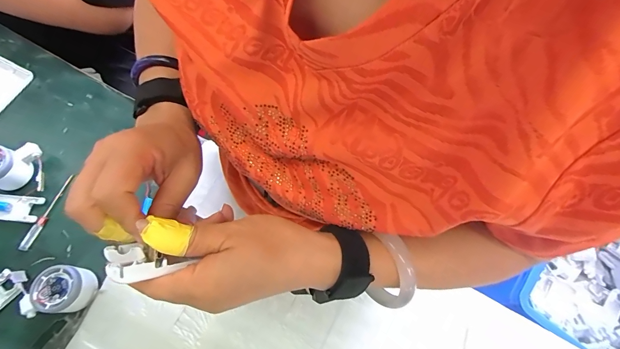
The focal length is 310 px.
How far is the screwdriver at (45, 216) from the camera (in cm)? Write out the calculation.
Edge pixels: (73, 174), (21, 250)
Real size parallel to the image plane ≈ 14.4 cm
Size in the image = √((73 − 21)² + (250 − 174)²) = 92 px
Distance = focal length × real size ÷ size in the image = 310 × 14.4 ÷ 92 = 48.5 cm
